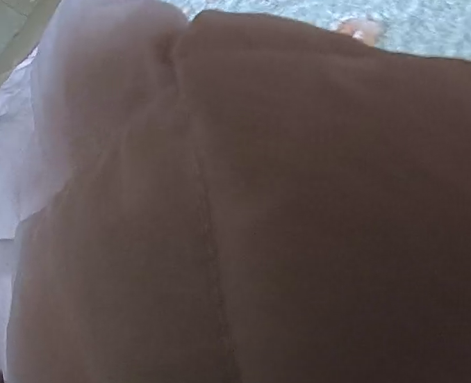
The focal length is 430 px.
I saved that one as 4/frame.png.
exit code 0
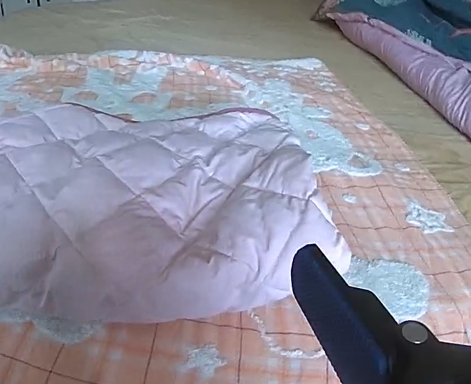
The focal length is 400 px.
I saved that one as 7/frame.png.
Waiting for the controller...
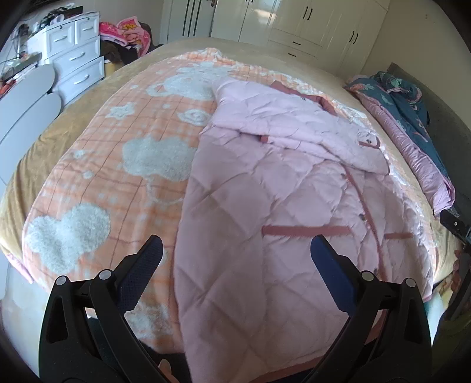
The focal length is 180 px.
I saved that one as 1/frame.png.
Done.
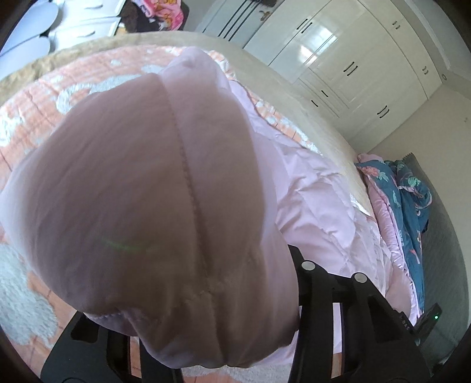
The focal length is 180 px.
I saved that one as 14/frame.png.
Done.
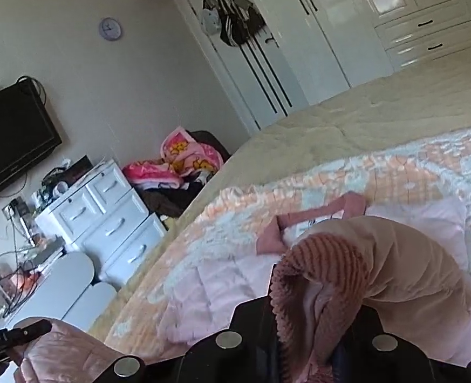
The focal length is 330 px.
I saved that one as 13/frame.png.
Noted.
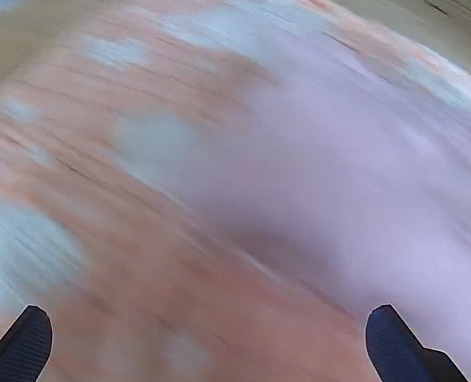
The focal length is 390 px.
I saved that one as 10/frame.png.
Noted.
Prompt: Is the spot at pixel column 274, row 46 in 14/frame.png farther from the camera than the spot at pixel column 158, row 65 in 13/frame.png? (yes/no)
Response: No

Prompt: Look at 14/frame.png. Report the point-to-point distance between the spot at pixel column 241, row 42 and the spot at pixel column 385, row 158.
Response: Roughly 2715 mm

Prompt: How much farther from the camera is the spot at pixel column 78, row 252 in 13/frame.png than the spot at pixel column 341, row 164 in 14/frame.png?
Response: 713 mm

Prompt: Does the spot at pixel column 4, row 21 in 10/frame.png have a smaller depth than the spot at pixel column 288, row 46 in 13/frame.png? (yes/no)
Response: Yes

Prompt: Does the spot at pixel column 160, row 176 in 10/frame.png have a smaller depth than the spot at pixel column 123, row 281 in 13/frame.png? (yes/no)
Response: Yes

